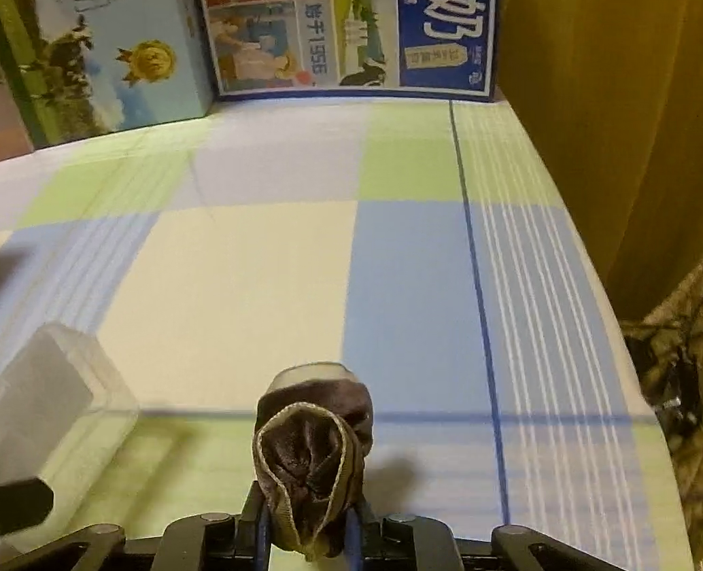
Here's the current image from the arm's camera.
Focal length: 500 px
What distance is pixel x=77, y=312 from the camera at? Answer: roughly 0.289 m
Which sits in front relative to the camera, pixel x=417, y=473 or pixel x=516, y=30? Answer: pixel x=417, y=473
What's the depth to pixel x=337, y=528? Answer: roughly 0.109 m
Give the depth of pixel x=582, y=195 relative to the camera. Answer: roughly 0.664 m
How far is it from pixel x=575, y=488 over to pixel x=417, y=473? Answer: roughly 0.074 m
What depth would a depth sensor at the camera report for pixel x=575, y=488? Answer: roughly 0.199 m
